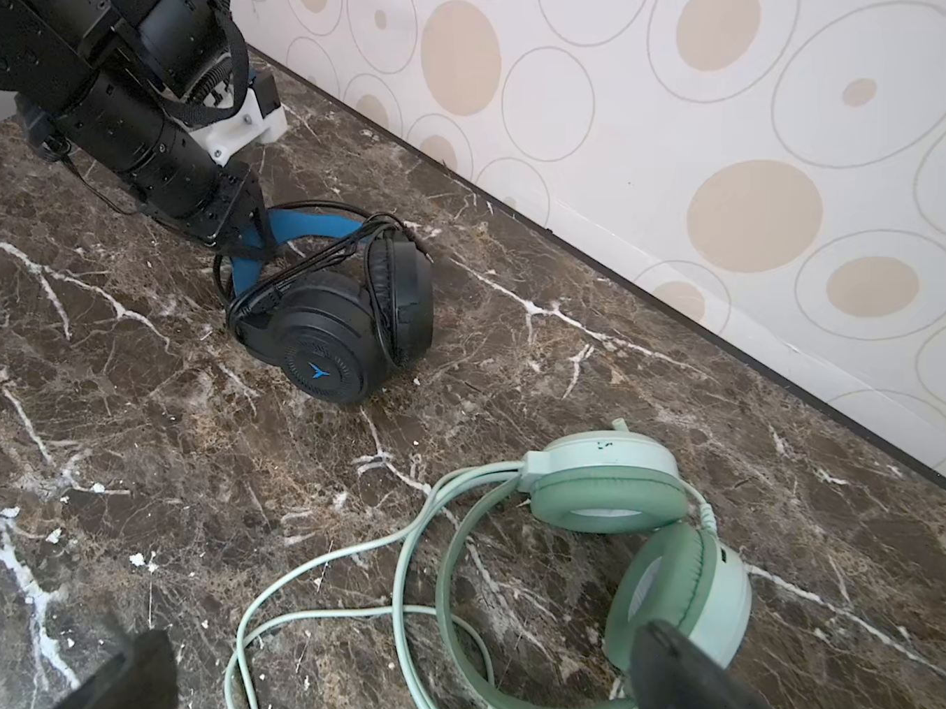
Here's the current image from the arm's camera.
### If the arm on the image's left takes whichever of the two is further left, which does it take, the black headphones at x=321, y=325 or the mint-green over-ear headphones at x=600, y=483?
The black headphones

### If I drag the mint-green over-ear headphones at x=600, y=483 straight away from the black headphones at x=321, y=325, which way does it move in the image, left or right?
Right

